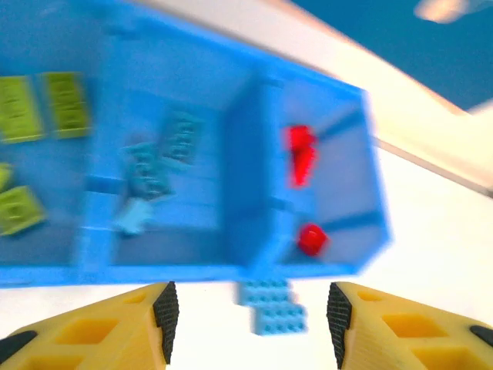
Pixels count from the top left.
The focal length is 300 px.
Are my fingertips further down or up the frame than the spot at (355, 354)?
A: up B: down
A
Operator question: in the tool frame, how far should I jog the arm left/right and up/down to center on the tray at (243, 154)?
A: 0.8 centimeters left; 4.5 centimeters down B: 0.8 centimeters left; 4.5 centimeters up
A
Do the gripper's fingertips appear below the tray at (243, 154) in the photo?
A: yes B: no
A
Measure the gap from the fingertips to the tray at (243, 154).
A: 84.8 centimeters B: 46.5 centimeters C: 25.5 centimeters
C
